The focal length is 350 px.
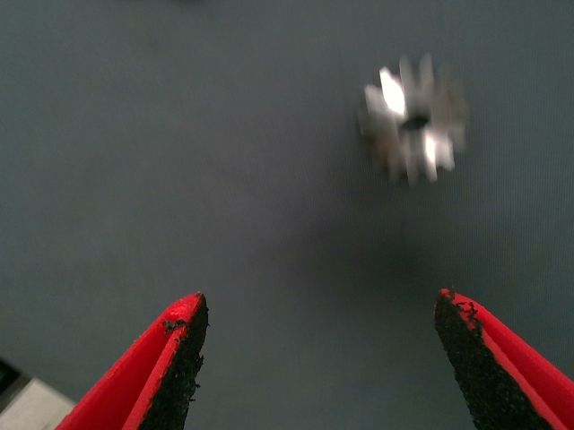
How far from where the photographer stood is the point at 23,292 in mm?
253

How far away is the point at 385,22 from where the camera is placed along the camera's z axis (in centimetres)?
16.9

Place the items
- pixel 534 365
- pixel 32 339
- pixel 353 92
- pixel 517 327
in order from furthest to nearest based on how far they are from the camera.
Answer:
pixel 32 339, pixel 517 327, pixel 353 92, pixel 534 365

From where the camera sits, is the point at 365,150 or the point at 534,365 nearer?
the point at 534,365

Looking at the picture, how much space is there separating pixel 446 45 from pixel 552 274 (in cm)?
14.5

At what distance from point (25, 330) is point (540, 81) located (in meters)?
0.380

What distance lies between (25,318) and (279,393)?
0.667 ft

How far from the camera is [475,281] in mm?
206

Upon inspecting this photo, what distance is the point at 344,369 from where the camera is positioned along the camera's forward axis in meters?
0.240

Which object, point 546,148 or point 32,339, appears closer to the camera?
point 546,148

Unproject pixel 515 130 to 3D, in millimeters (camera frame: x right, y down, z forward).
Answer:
(116, -42, 178)

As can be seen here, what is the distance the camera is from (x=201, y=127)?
0.644ft

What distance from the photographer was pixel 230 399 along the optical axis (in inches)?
10.53

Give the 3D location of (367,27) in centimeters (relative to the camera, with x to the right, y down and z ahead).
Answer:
(3.7, -9.1, 17.1)

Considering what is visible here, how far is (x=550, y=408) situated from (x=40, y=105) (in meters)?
0.259

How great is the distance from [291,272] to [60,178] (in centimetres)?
15.8

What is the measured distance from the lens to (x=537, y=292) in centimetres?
20.4

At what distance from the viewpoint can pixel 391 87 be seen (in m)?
0.161

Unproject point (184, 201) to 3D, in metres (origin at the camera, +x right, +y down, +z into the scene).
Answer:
(-0.066, -0.005, 0.209)

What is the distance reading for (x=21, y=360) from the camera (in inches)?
10.92

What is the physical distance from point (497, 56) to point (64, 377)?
1.230 ft

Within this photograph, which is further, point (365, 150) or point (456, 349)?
point (365, 150)

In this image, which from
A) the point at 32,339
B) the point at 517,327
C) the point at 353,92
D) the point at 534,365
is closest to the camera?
the point at 534,365
